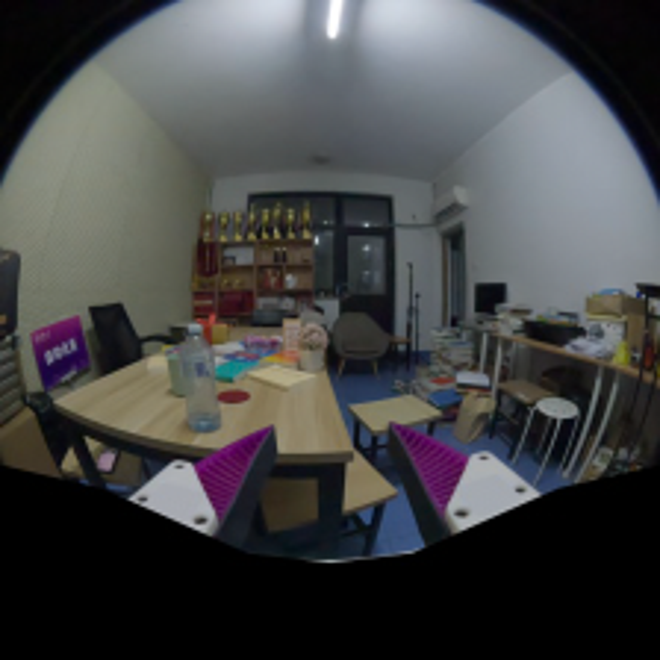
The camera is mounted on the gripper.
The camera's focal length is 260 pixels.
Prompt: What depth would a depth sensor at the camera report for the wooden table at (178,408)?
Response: About 53 cm.

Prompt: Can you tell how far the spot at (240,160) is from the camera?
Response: Looks like 305 cm.

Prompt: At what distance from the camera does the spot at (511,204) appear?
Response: 187 cm.

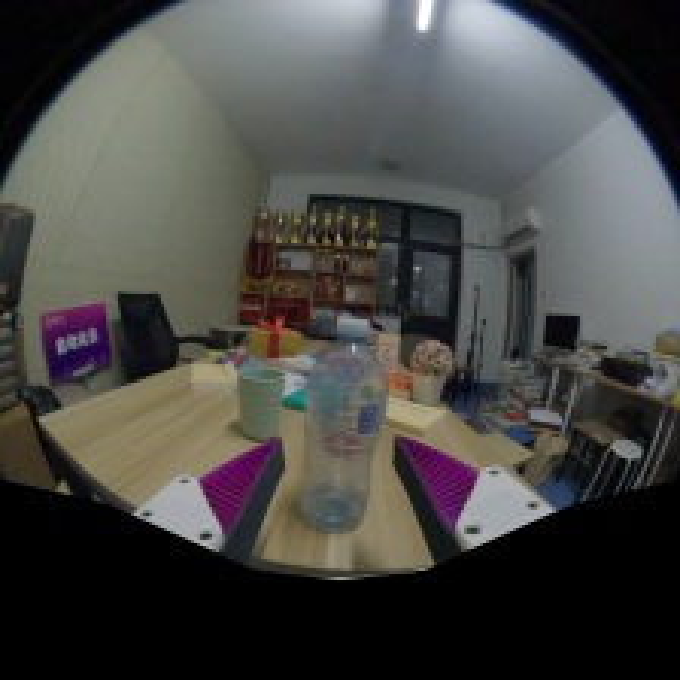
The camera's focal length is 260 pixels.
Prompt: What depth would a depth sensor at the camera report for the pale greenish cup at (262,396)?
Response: About 38 cm.

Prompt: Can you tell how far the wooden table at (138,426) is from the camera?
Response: Looks like 33 cm.

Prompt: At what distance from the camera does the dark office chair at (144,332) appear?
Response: 132 cm.

